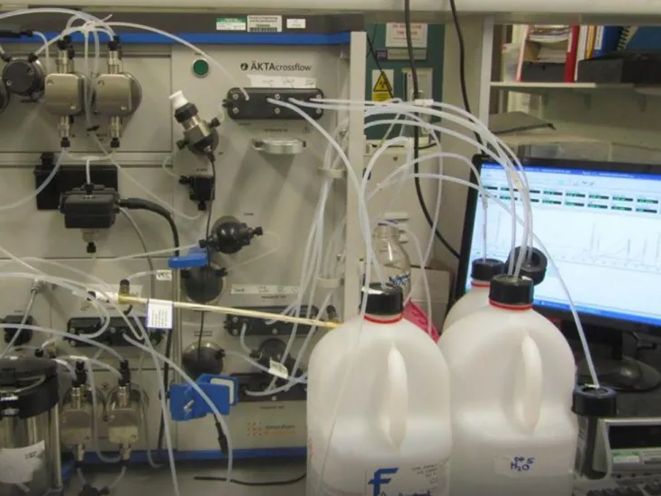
the white plastic jug seen at (475,291) vs pixel (394,320) depth delta:
13.5 cm
the glass laboratory bottle seen at (391,257) vs the black cable seen at (168,335) depth delta:
22.3 cm
the power cord seen at (202,315) camera distance:
100.8 cm
measured depth of the transparent tubing seen at (115,355):
100.8 cm
pixel (285,124) distance from lens:
99.2 cm
depth reading for pixel (634,206):
110.9 cm
pixel (295,424) depth:
104.2 cm
